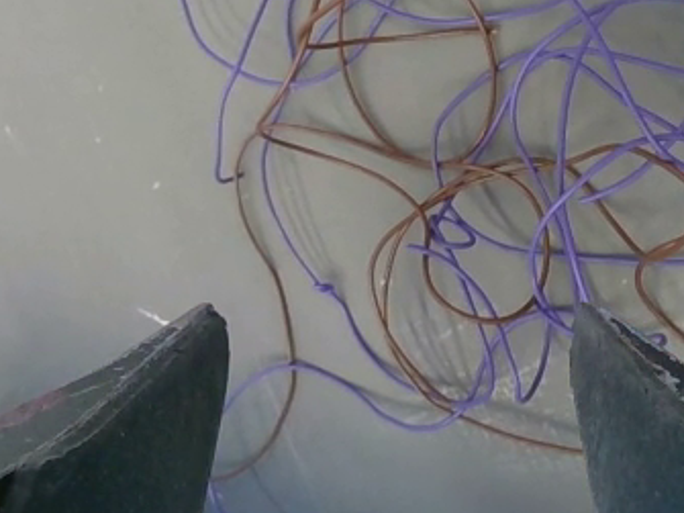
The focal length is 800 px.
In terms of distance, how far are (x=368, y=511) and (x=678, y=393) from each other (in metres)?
0.248

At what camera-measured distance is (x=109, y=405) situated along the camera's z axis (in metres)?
0.099

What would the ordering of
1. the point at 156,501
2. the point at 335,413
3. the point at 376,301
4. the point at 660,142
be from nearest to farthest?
1. the point at 156,501
2. the point at 660,142
3. the point at 376,301
4. the point at 335,413

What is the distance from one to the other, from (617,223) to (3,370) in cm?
35.2

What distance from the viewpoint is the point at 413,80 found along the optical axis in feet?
0.897

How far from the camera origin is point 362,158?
29.2cm

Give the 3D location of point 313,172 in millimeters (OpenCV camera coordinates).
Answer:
(-10, -32, 307)

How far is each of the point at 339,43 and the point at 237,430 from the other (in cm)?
17.5

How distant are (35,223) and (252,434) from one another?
0.518 ft

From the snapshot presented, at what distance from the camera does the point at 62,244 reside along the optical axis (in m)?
0.404

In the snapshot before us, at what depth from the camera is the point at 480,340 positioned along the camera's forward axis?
11.03 inches

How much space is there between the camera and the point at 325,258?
0.312m

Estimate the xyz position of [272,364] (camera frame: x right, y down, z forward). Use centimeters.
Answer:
(-2.8, 4.5, 34.0)

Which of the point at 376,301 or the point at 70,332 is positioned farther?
the point at 70,332

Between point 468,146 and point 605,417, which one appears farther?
point 468,146

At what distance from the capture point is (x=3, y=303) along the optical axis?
444 mm

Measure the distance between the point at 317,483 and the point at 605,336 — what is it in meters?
0.237

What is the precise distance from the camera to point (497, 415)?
0.928ft

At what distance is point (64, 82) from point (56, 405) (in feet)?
1.017

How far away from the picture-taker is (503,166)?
261mm

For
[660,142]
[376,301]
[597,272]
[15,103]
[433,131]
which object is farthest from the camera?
[15,103]

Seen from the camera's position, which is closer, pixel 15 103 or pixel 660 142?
pixel 660 142

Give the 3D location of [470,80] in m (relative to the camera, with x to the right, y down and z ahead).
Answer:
(0.043, -0.058, 0.261)
